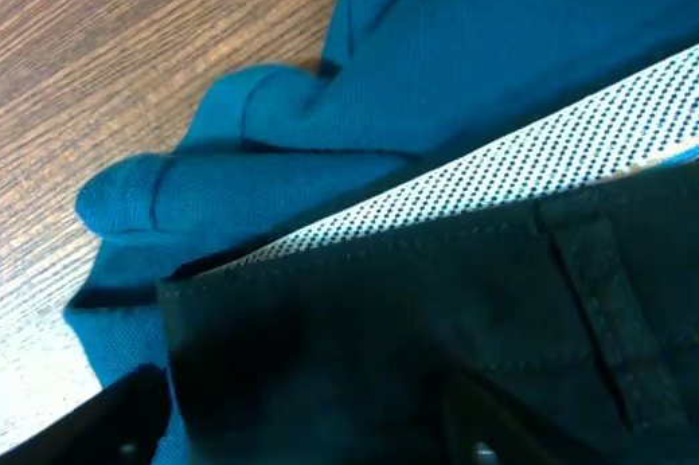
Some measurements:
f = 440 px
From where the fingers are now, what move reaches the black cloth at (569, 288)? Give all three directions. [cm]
5.5 cm to the right, 2.2 cm up, 0.5 cm forward
